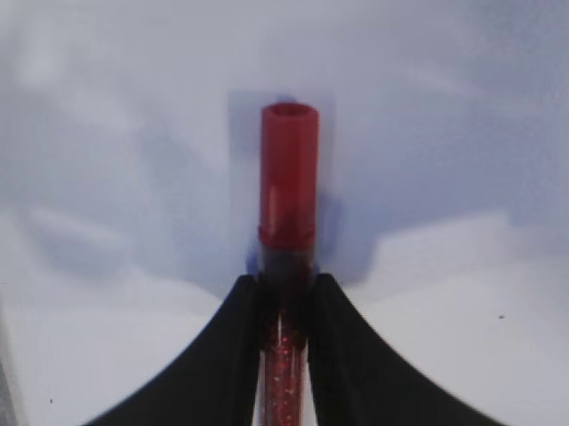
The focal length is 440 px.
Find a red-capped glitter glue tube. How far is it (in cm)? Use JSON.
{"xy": [289, 157], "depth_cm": 9.3}
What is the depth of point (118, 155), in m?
0.106
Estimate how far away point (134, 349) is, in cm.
13.8
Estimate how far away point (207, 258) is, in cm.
12.0
